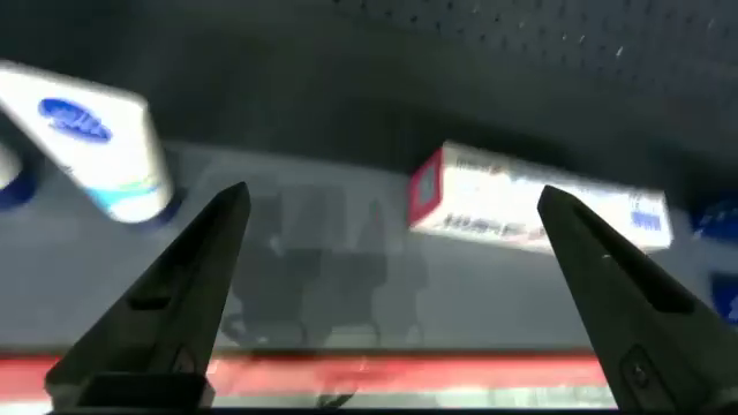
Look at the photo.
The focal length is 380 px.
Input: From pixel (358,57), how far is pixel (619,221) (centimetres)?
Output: 24.2
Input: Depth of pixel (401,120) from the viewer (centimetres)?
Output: 32.2
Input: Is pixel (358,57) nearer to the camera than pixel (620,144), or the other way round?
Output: pixel (358,57)
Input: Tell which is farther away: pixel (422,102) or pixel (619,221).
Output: pixel (422,102)
